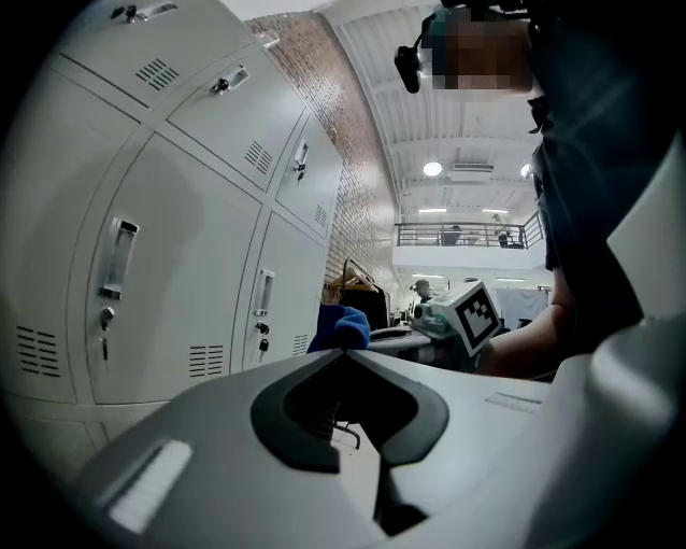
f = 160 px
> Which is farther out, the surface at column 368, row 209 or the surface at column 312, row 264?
surface at column 368, row 209
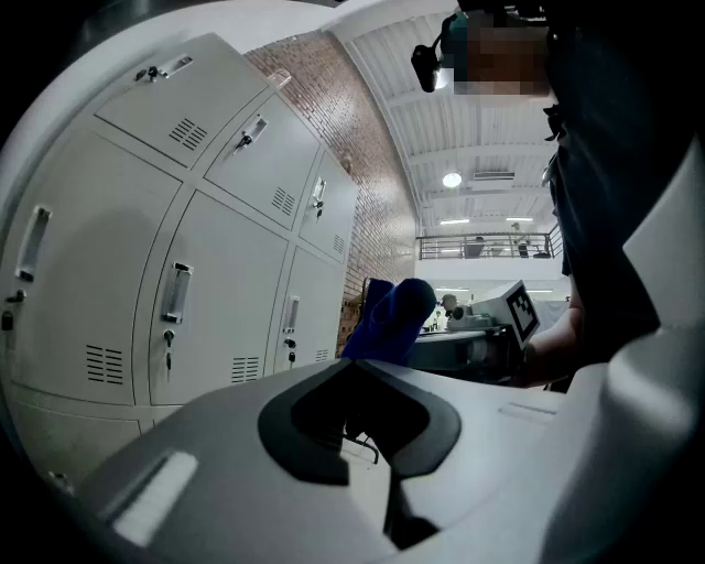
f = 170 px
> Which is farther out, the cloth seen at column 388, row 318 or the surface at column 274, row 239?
surface at column 274, row 239
